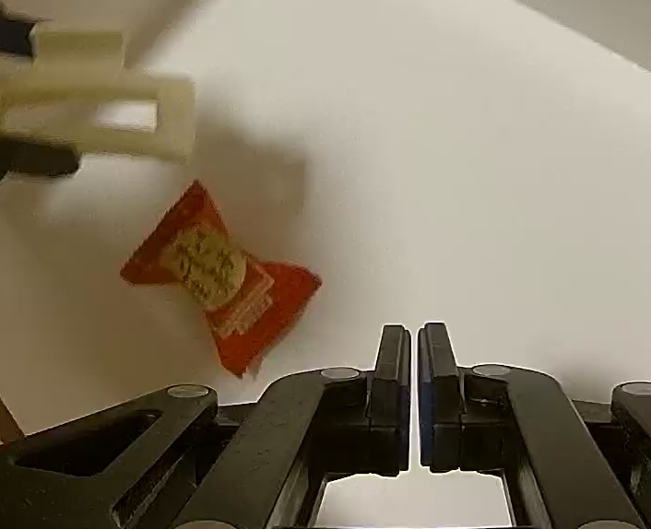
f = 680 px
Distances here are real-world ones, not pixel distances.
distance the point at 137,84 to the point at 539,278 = 16.3 cm
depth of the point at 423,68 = 29.2 cm
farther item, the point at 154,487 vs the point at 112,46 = the point at 112,46
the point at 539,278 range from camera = 25.1 cm
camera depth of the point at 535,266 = 25.2 cm
